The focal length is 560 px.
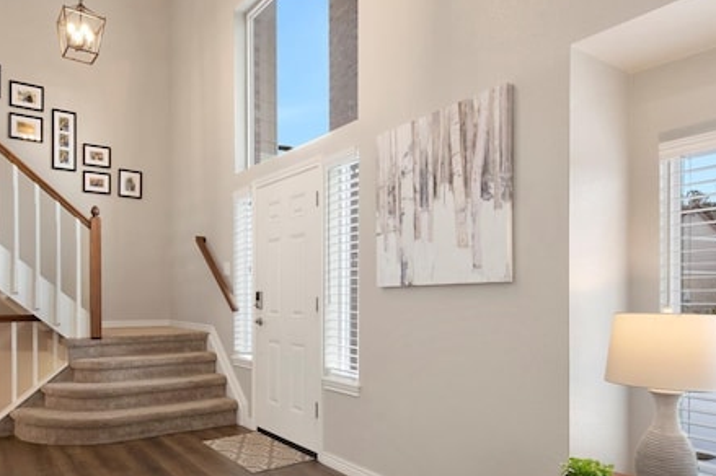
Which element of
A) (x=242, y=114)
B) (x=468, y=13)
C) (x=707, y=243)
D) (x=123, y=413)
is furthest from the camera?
(x=242, y=114)

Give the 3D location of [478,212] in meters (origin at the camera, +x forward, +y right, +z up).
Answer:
(2.65, 0.54, 0.11)

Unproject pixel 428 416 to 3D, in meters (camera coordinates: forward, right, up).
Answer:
(2.86, 0.35, -0.91)

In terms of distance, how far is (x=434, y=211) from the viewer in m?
2.85

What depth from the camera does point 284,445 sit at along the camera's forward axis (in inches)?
156

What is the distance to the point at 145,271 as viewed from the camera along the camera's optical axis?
606 centimetres

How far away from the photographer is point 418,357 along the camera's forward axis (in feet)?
9.62

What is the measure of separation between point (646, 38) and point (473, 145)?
2.49 feet

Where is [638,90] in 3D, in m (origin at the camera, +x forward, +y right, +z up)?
(2.61, 1.20, 0.63)

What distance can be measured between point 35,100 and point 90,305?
2.32 meters

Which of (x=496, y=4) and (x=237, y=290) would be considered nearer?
(x=496, y=4)

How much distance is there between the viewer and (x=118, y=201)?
595 centimetres

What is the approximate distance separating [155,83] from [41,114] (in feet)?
4.21

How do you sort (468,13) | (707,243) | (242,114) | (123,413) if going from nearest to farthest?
(707,243)
(468,13)
(123,413)
(242,114)

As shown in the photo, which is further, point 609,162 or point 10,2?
point 10,2

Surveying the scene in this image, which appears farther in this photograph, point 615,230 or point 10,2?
point 10,2

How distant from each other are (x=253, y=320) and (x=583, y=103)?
2934mm

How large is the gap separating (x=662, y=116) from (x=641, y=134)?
102 millimetres

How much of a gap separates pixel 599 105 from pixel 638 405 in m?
1.29

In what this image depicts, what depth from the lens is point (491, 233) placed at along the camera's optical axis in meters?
2.59

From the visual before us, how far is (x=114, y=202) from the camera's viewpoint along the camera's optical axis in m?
5.93

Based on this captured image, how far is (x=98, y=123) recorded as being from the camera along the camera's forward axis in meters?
5.87

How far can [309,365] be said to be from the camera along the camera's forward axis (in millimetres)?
3790
